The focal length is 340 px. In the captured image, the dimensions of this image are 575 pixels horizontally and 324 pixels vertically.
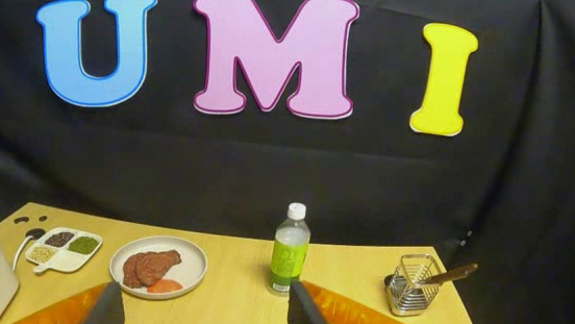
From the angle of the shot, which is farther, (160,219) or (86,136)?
(160,219)

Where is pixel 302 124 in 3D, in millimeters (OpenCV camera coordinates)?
(35, -95, 760)

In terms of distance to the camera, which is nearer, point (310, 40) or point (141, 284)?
point (141, 284)

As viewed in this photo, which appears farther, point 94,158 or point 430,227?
point 430,227

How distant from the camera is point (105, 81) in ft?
2.313

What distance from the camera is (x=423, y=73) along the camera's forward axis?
2.371ft

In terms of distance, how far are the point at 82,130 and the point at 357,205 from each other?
0.735m

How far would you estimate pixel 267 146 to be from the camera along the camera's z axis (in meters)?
0.779

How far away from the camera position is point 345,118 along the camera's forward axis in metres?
0.758

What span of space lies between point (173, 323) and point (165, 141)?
474 mm

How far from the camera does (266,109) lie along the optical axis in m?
0.744

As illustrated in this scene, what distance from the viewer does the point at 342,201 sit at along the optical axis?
84.0cm

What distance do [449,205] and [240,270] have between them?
1.925ft

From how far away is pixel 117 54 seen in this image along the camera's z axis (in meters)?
0.681

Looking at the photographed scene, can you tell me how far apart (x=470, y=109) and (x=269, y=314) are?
2.279 ft

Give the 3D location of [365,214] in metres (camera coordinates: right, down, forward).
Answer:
(0.203, 0.151, 0.857)

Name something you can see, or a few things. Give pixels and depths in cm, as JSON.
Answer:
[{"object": "green bottle", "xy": [290, 248], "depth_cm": 57.2}, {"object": "small compartment dish", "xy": [63, 250], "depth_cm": 62.4}, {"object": "utensil", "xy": [414, 284], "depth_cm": 55.4}]

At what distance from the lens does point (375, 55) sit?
70.4cm
